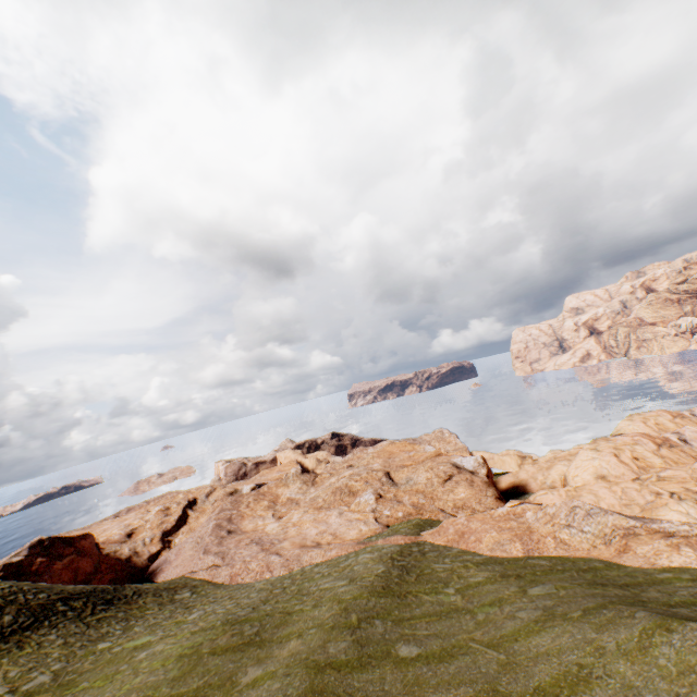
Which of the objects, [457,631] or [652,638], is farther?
[457,631]

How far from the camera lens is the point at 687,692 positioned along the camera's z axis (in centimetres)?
713

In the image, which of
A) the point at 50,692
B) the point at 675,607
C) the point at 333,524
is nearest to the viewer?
the point at 675,607

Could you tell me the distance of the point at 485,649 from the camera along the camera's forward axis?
38.1 ft

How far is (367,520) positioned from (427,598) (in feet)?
67.9

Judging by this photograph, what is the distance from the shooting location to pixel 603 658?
9.10 metres

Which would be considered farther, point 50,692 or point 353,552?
point 353,552

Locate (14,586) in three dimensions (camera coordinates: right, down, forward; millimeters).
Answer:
(-22628, 16131, 23625)

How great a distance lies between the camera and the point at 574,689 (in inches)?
339

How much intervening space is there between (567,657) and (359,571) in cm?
1473

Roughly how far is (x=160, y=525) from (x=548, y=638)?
201 ft

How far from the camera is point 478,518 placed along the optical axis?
26.7 m

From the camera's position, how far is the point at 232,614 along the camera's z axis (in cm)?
1992

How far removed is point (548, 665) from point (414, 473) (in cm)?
3776

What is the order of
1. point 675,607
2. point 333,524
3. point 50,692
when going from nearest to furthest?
point 675,607, point 50,692, point 333,524

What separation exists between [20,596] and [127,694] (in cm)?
1586

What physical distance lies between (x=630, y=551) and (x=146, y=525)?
65777 mm

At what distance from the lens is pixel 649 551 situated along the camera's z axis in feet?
57.6

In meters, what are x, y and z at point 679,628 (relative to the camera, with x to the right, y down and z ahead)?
(7.92, 6.72, 8.35)

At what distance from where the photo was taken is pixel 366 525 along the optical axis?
35.4m

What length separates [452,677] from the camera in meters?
10.6

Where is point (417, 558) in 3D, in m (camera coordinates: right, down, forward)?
(4.70, 14.24, 23.67)

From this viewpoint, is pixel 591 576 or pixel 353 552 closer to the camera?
pixel 591 576
